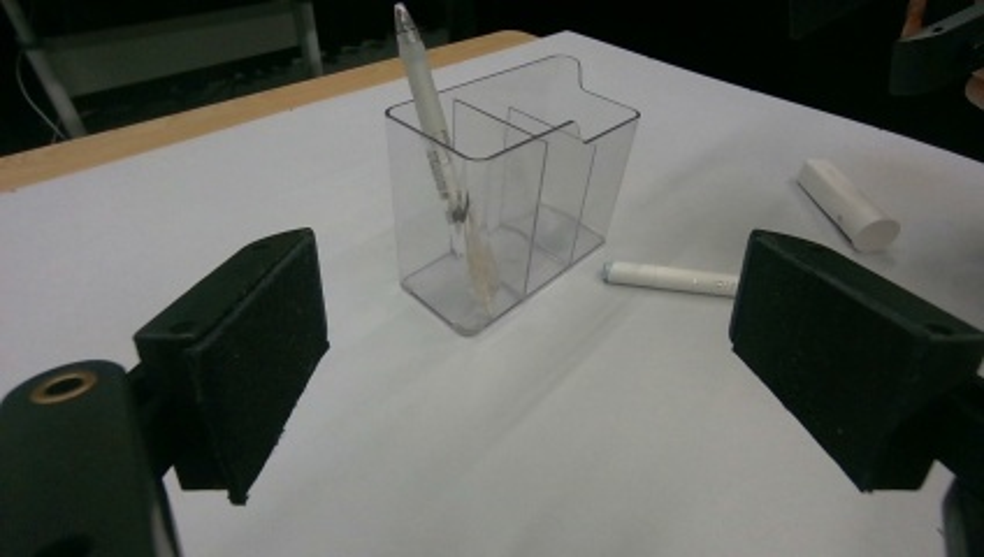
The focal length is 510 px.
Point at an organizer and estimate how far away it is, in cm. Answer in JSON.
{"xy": [537, 147], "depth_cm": 21.2}
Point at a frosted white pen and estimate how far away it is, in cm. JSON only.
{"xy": [620, 272], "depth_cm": 29.1}
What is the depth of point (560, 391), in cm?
23.9
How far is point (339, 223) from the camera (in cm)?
32.8
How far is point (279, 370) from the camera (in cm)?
8.0
